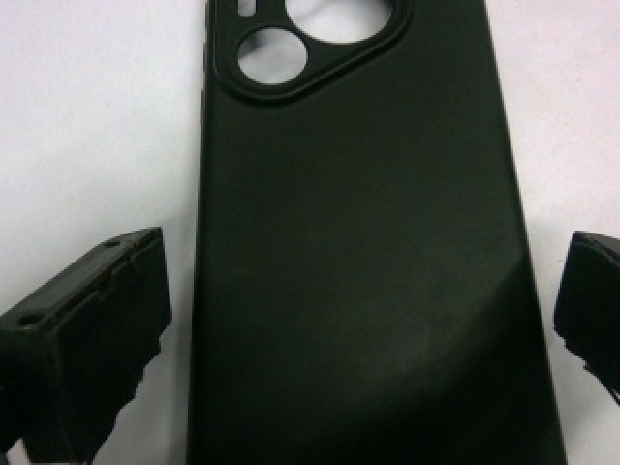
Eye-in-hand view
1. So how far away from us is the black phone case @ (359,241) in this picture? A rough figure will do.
9cm.
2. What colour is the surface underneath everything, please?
The surface is white.
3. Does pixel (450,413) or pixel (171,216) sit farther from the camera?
Pixel (171,216).
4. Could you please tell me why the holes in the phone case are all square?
They aren't; two are rounded.
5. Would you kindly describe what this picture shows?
A phone case with camera cutouts lies on a pale surface between the two jaws of a gripper.
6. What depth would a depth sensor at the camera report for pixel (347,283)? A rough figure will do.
9cm.
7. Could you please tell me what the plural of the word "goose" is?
It's "geese".
